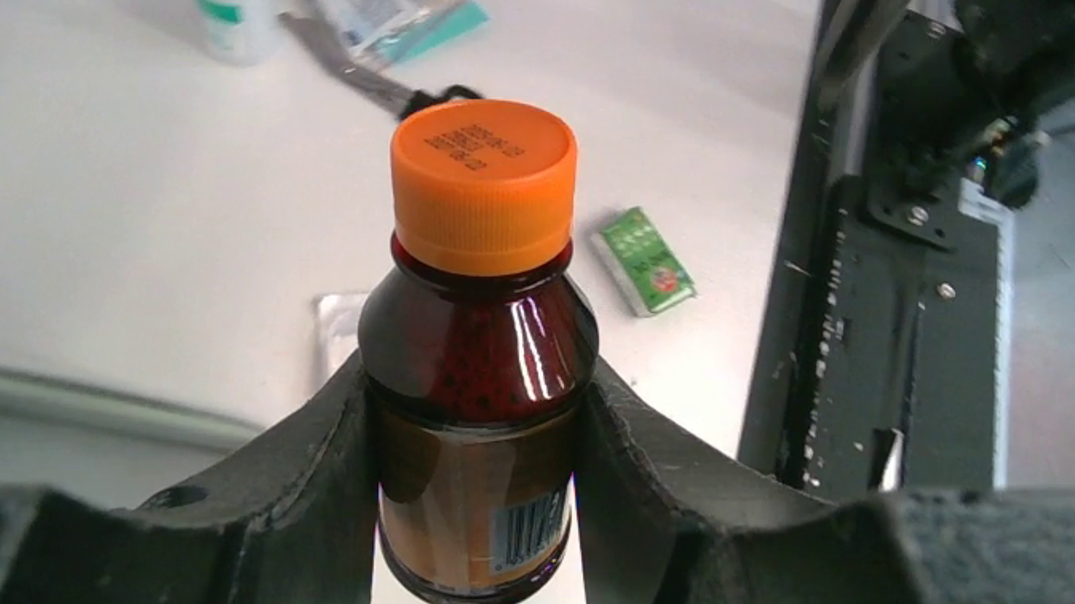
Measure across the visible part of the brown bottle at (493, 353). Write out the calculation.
Physical size ≈ 3.8 cm
Edges: (367, 367), (595, 342)
Apparent size = √((595 − 367)² + (367 − 342)²) = 229 px
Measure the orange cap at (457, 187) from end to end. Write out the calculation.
Physical size ≈ 2.7 cm
Edges: (393, 187), (574, 187)
Apparent size = 574 − 393 = 181 px
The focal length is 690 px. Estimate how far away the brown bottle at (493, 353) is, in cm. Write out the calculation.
Distance from the camera = focal length × physical size / apparent size = 690 × 3.8 / 229 = 11.4 cm
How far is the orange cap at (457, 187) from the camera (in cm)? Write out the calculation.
Distance from the camera = focal length × physical size / apparent size = 690 × 2.7 / 181 = 10.3 cm
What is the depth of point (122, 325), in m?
0.350
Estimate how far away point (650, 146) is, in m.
0.451
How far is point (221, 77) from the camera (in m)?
0.409
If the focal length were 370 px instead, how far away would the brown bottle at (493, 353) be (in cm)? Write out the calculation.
Distance from the camera = focal length × physical size / apparent size = 370 × 3.8 / 229 = 6.1 cm
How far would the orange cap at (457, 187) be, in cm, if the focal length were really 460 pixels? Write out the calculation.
Distance from the camera = focal length × physical size / apparent size = 460 × 2.7 / 181 = 6.9 cm
